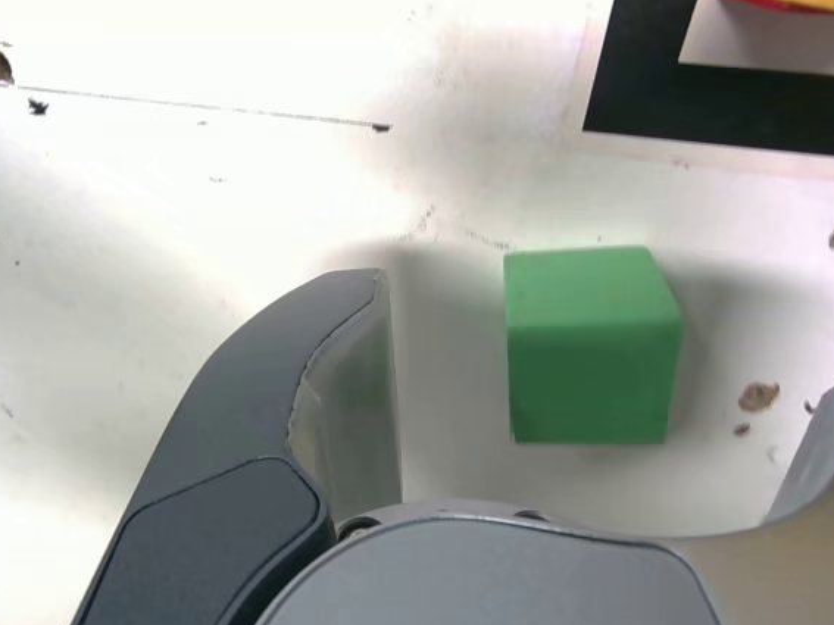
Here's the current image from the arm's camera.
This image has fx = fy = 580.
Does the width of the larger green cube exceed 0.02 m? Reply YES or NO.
YES
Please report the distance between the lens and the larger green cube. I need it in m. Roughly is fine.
about 0.14 m
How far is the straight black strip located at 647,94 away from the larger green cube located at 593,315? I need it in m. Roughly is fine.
about 0.06 m
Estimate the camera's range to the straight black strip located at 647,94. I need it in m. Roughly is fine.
about 0.14 m
